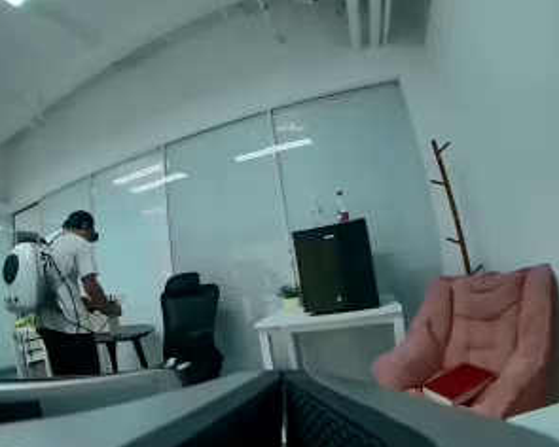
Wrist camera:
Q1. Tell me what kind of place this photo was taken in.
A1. It is an indoor room that looks like an office or lounge, with white walls and ceiling lights.

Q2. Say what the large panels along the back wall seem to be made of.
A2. Frosted or tinted glass

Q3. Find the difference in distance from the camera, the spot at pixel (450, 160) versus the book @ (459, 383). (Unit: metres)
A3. 0.93

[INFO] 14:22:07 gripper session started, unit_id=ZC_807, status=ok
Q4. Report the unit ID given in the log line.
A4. The unit ID is ZC_807.

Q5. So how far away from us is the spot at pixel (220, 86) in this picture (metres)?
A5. 2.51

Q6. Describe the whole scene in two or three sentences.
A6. A person in a white shirt and dark cap, wearing a white backpack-like device and something over the face, stands at the left by a small dark table. Near the middle are a black office chair and a white table holding a small black fridge-like cabinet, with a bottle on top and a potted plant beside it. On the right, a pink armchair with a red book on its seat sits in front of a wooden coat stand.

